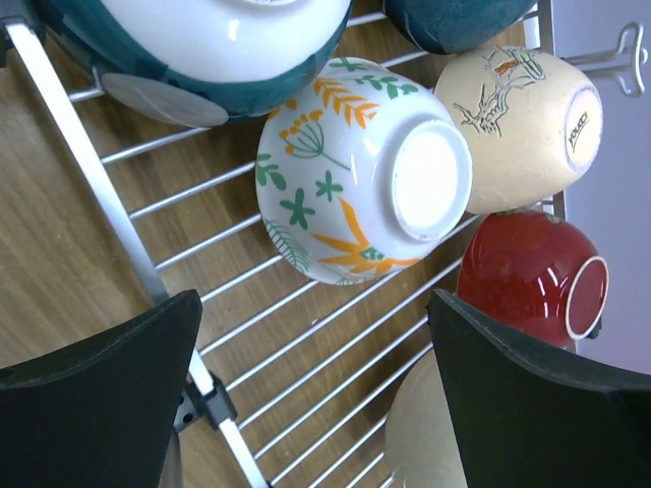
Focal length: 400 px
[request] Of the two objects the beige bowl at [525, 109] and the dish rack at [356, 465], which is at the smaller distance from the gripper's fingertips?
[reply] The beige bowl
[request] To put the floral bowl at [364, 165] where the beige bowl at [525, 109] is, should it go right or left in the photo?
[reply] Right
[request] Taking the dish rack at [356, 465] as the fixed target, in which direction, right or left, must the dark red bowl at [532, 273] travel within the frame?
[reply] Left
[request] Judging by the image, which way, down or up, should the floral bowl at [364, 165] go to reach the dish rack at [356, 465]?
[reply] Down
